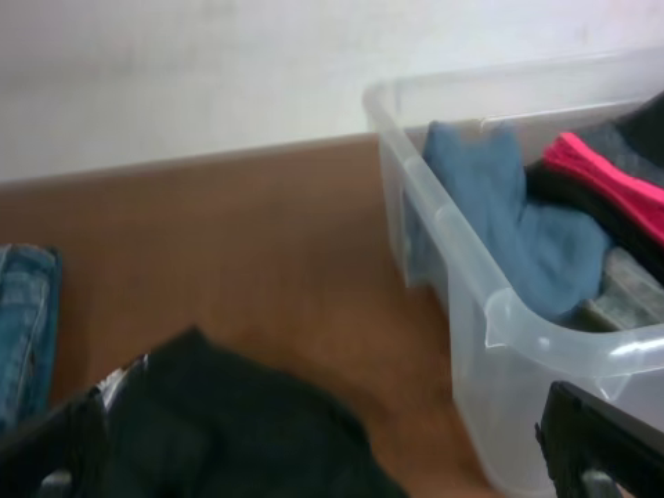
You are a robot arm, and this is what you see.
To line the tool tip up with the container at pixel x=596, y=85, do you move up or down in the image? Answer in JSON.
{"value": "up"}
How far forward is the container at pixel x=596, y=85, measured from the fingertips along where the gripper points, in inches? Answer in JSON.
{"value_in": 11.7}
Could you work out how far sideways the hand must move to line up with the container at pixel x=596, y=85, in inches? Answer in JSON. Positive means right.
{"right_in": 8.2}
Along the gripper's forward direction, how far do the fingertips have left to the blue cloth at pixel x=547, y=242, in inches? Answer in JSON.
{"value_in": 8.4}
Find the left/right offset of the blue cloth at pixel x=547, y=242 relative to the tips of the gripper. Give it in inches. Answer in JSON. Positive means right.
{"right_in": 6.0}
